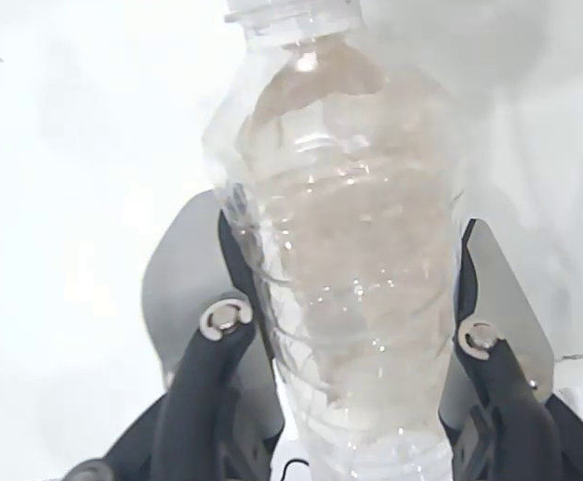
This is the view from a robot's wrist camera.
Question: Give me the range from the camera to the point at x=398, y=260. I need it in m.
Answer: 0.097 m

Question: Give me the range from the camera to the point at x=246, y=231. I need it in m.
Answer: 0.101 m

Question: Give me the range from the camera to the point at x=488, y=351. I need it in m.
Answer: 0.085 m

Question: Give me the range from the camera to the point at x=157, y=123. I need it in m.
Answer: 0.158 m

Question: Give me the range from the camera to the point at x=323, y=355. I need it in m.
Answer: 0.105 m

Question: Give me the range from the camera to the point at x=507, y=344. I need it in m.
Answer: 0.086 m

